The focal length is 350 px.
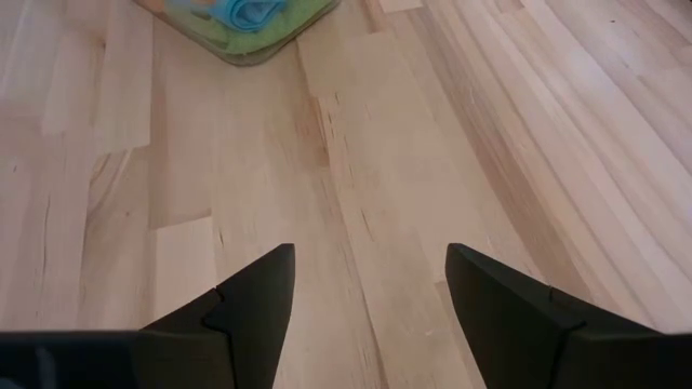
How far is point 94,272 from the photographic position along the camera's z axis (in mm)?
236

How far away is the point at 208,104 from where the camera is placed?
0.304 metres

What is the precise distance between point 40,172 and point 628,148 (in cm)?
45.9

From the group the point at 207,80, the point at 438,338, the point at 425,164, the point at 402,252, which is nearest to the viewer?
the point at 438,338

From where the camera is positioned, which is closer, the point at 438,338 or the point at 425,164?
the point at 438,338

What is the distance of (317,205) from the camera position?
0.836 feet

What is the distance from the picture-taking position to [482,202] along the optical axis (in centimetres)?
25.1

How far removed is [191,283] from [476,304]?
0.197m

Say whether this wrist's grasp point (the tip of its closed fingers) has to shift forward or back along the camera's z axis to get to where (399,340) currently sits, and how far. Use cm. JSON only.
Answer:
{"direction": "forward", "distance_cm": 10.2}

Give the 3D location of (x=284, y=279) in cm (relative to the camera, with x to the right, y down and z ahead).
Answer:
(-1.5, 2.1, 9.0)

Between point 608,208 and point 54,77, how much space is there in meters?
0.477

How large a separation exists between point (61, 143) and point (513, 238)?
35.9cm

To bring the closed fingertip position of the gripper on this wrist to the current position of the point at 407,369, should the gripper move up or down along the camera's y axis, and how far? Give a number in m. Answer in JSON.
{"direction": "down", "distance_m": 0.081}

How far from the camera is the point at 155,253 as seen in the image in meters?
0.241

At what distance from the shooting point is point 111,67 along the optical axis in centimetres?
32.9

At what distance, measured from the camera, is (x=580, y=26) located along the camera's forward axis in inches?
13.14

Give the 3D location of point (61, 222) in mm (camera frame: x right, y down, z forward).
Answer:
(-206, 18, 255)

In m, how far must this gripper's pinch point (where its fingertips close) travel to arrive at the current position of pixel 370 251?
0.130

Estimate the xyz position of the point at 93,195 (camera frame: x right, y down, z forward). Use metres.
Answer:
(-0.189, -0.002, 0.264)

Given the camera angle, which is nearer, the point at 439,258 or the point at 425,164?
the point at 439,258

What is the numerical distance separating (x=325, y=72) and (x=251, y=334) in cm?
28.4

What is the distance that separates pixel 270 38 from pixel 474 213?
9.06 inches

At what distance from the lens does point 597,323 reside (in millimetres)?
61

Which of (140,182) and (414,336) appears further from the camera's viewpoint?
(140,182)

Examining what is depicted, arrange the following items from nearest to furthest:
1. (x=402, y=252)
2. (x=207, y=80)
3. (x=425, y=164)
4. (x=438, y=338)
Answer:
(x=438, y=338) < (x=402, y=252) < (x=425, y=164) < (x=207, y=80)

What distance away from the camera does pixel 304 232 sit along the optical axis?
24.5cm

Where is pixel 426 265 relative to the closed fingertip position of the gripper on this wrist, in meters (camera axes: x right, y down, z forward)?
(0.043, 0.026, 0.122)
